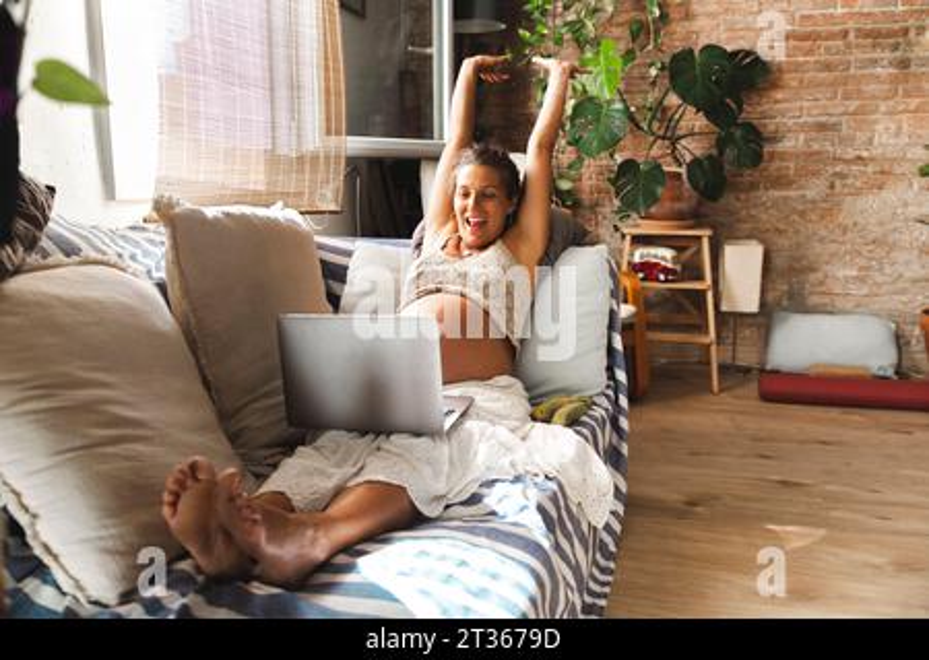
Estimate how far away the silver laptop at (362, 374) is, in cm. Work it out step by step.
Opposite edges: (284, 394), (471, 398)
True span ≈ 31.6 cm
Apparent span = √((471 − 284)² + (398 − 394)²) = 187 px
Focal length ≈ 760 px
Depth = focal length × true span ÷ apparent span = 760 × 31.6 ÷ 187 = 128.4 cm
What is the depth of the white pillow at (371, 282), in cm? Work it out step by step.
Opposite edges: (383, 243), (367, 314)
True span ≈ 19.0 cm
Apparent span = √((383 − 367)² + (314 − 243)²) = 73 px
Depth = focal length × true span ÷ apparent span = 760 × 19.0 ÷ 73 = 197.8 cm
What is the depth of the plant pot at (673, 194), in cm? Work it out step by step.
Opposite edges: (667, 167), (667, 228)
True span ≈ 27.8 cm
Apparent span = 228 − 167 = 61 px
Depth = focal length × true span ÷ apparent span = 760 × 27.8 ÷ 61 = 346.4 cm
